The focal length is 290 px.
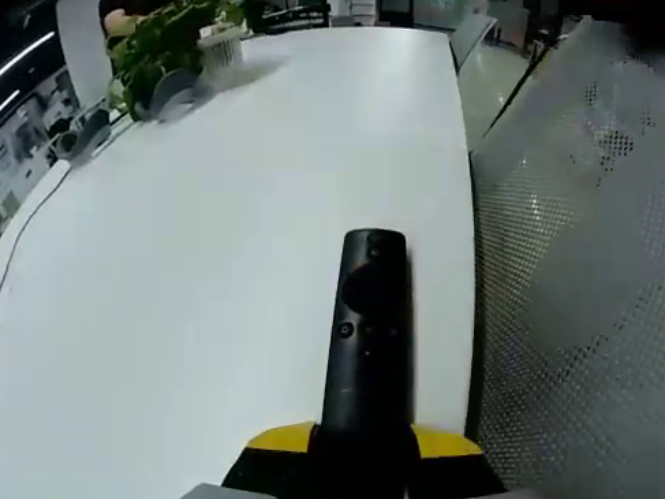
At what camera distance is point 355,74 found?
43.6cm

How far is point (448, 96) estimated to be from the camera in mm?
355

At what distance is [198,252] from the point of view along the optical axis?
0.656 ft

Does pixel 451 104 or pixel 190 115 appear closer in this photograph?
pixel 451 104

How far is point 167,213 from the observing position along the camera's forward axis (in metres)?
0.24

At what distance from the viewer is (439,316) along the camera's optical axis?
14.5 cm

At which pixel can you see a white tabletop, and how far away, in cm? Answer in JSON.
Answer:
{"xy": [215, 204], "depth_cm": 23.4}

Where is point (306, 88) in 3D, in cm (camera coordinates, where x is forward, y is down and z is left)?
(40.5, -25.5, 4.7)

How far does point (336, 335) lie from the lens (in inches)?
4.73

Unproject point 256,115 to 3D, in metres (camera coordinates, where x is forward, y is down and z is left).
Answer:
(0.352, -0.181, 0.106)

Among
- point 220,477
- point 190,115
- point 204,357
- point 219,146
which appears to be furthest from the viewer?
point 190,115

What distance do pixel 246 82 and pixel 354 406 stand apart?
576 millimetres

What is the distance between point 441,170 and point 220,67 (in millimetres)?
485

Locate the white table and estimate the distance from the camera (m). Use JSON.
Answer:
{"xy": [187, 272], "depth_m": 0.189}

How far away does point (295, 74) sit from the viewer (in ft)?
1.55

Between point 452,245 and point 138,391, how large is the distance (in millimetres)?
224

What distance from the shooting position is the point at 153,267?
0.20m

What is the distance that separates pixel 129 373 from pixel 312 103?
14.25 inches

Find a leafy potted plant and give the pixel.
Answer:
(167, 33)

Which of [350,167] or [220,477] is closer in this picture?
[220,477]

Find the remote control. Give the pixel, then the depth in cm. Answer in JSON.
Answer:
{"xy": [365, 368], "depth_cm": 10.8}
